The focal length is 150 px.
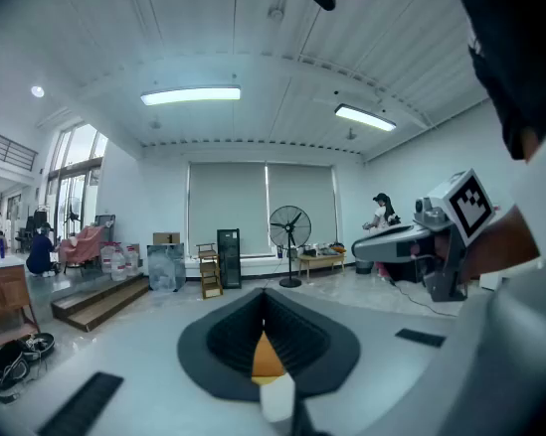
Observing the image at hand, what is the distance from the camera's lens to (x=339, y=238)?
3.586m

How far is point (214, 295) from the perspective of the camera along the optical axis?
1963 millimetres

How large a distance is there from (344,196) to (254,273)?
2.806 m

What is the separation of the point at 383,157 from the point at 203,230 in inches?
181.52

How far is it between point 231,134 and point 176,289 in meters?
3.063

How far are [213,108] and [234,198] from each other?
179.2 cm

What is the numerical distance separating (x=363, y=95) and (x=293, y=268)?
3.349 m

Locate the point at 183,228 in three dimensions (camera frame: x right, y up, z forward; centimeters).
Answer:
(-179.2, -22.8, 270.5)

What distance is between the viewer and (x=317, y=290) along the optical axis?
2313mm

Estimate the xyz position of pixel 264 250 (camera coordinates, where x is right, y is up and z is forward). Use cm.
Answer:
(-19.2, -72.5, 325.2)

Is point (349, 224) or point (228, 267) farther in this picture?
point (349, 224)

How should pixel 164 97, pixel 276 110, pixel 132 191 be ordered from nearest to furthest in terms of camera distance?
pixel 164 97 → pixel 276 110 → pixel 132 191

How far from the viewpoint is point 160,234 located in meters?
2.516

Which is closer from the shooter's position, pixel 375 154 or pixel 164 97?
pixel 164 97

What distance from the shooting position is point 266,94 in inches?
69.02

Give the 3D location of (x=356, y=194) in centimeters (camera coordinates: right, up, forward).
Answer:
(217.6, 60.9, 365.1)

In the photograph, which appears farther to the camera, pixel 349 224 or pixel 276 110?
pixel 349 224

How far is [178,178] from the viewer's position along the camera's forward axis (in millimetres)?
2746

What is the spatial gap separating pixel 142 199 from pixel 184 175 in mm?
1066

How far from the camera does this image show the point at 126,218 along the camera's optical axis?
7.776ft

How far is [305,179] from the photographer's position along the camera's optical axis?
3574 millimetres

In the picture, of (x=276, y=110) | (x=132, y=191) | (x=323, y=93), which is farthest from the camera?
(x=132, y=191)

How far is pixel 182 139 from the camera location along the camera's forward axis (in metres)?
2.566
